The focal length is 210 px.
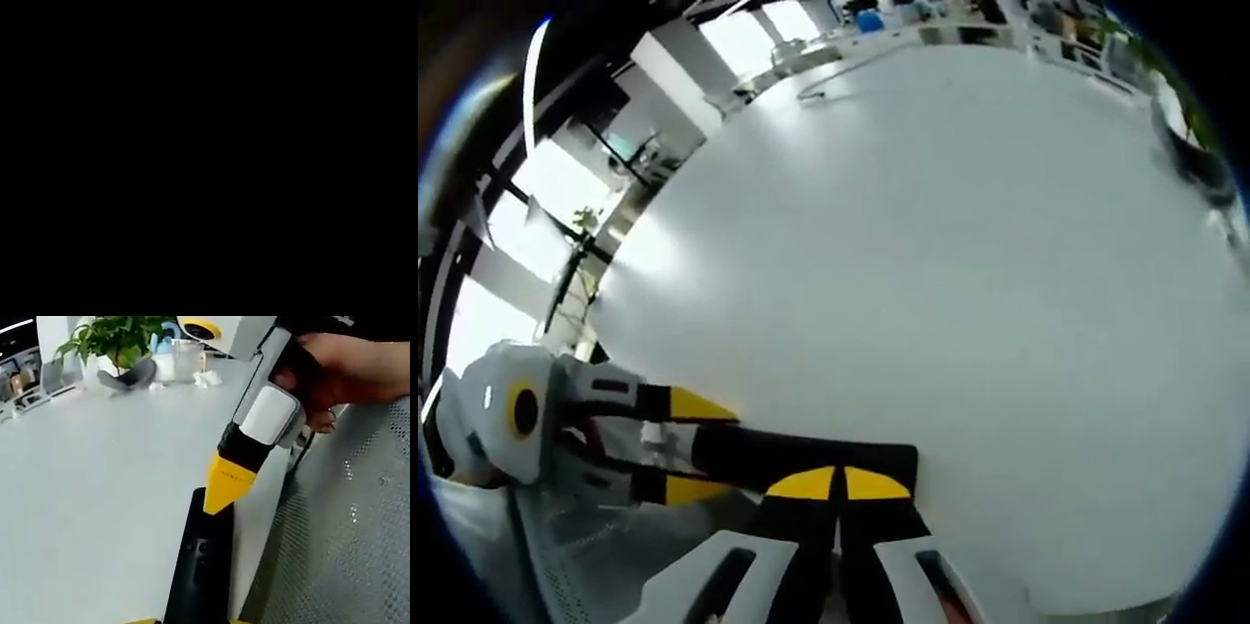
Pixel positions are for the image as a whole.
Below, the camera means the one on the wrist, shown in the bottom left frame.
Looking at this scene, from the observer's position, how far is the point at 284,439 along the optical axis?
123 millimetres

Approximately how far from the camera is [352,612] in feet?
0.254

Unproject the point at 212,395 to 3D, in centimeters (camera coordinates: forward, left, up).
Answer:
(49.2, -1.9, 18.4)

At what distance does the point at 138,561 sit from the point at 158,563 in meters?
0.016

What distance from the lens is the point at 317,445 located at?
0.694 feet

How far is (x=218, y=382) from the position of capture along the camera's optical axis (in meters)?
0.572

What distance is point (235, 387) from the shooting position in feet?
1.883

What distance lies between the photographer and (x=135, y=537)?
6.30 inches

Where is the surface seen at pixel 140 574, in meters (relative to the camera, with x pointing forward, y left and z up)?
(0.133, 0.047, -0.074)

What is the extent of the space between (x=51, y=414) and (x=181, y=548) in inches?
24.62

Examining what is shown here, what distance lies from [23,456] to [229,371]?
0.801 metres

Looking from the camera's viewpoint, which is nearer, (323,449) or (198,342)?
(323,449)

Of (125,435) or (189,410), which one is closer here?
(125,435)

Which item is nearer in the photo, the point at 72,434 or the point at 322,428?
the point at 322,428

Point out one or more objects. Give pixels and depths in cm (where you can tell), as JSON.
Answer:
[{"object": "potted green plant", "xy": [117, 334]}, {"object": "long black remote control", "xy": [197, 558], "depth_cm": 12.9}, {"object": "white table", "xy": [46, 519], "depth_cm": 17.3}]

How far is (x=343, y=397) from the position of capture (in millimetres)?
129

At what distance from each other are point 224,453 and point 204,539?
61 millimetres

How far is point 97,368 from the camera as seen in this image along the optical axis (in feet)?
1.931
